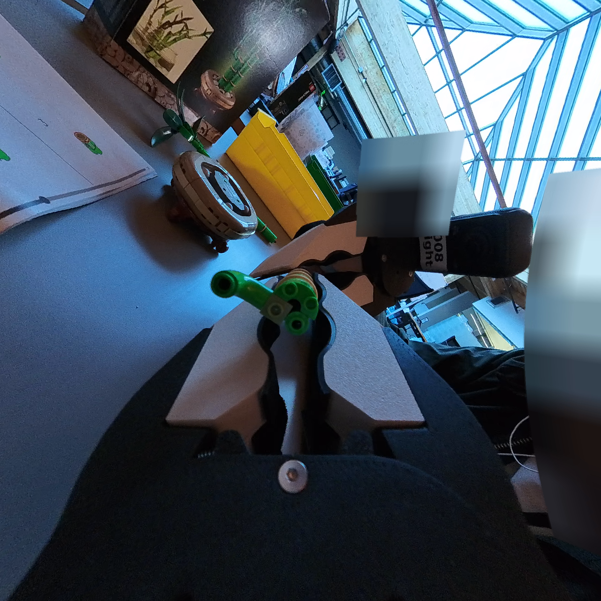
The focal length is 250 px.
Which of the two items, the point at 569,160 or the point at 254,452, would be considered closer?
the point at 254,452

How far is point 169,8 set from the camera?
28.8cm

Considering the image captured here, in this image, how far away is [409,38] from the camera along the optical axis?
4.654 m

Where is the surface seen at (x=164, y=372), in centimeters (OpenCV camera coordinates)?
(-4.2, 2.2, 7.7)

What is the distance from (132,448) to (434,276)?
1447 mm

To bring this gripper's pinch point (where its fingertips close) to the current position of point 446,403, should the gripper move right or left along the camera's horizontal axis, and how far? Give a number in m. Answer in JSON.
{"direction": "right", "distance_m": 0.040}

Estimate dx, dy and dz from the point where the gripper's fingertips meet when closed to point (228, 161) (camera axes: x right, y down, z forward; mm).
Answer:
(-143, -263, 352)

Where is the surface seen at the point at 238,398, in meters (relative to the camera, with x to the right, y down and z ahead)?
(-0.017, 0.027, 0.069)

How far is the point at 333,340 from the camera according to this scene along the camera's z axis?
0.292ft

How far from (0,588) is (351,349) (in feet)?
0.453

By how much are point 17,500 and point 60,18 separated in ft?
1.447

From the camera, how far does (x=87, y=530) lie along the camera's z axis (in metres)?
0.047

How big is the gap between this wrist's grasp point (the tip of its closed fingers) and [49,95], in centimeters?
25.6

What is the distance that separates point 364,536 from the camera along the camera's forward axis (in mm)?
43

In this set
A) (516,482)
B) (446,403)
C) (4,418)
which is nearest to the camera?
(446,403)

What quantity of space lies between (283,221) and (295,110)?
0.925m

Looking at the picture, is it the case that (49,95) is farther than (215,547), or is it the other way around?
(49,95)

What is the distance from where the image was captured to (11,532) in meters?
0.089

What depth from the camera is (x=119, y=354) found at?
0.487 feet

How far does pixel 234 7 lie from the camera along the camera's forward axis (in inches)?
12.31

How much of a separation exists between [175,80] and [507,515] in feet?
1.656

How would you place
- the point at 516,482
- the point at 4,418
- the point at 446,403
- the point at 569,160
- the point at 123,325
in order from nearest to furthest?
the point at 446,403 → the point at 4,418 → the point at 123,325 → the point at 516,482 → the point at 569,160

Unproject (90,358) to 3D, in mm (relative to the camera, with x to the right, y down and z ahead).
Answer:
(-113, 31, 135)

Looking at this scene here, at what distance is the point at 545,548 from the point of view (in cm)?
21.8

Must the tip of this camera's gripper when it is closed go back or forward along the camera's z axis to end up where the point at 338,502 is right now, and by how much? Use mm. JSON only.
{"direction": "back", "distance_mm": 106}

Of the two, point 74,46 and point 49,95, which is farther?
point 74,46

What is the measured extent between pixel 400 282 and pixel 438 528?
20.2 centimetres
